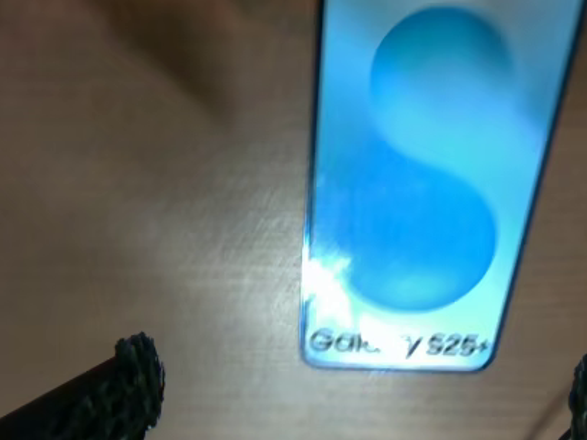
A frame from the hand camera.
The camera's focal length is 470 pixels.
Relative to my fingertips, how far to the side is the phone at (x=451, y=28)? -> Right: 0.025 m
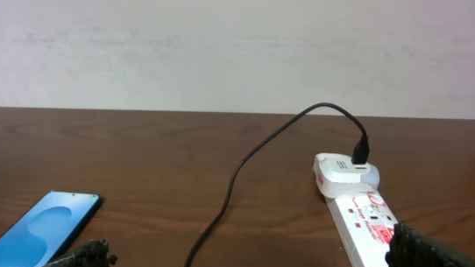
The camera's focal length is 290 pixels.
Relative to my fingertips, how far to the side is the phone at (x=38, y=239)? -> Left: 0.211 m
